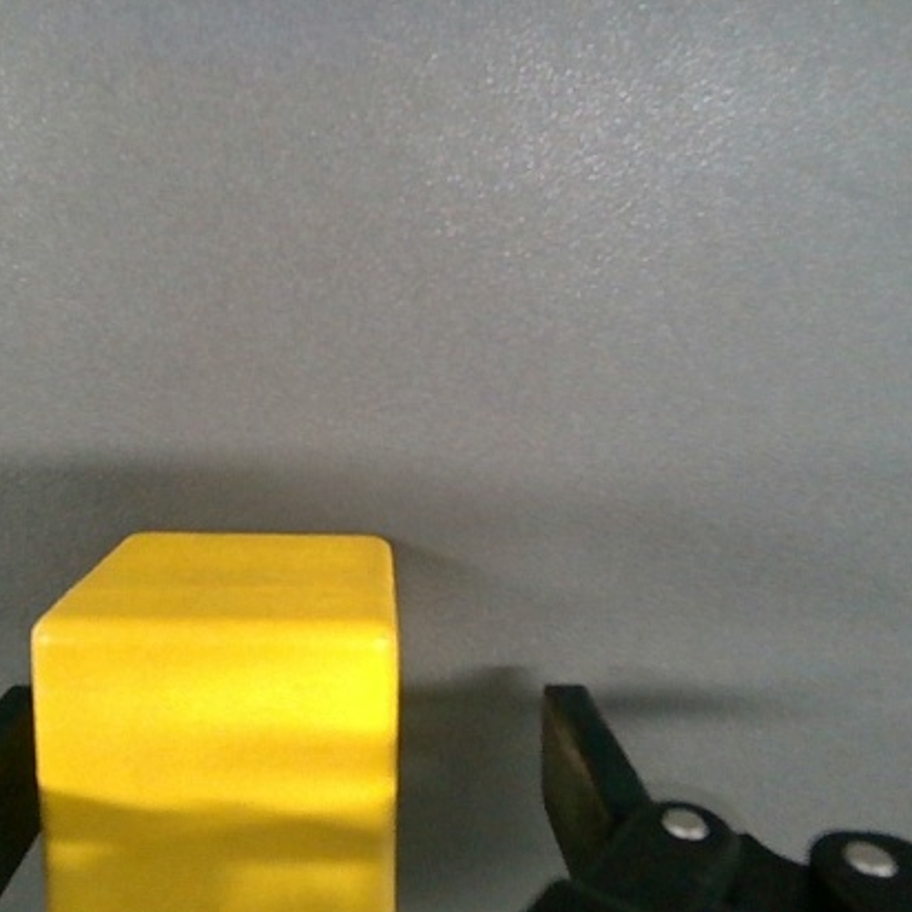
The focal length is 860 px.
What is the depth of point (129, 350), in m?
0.159
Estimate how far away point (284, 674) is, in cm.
11.1
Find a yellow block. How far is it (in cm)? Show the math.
Location: (215, 667)
Edges: (38, 738), (395, 738)
Apparent size = 395 − 38 = 357 px
Real size ≈ 4.6 cm
Distance from the camera = focal length × real size / apparent size = 860 × 4.6 / 357 = 11.1 cm
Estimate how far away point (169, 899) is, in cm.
11.4
